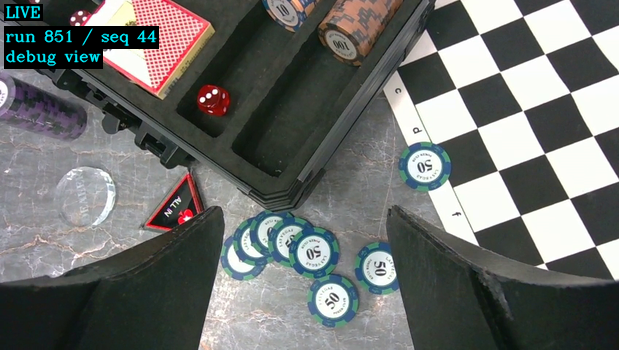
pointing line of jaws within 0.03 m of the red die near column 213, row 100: Nope.
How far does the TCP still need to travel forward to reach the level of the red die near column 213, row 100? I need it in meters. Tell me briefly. Approximately 0.104 m.
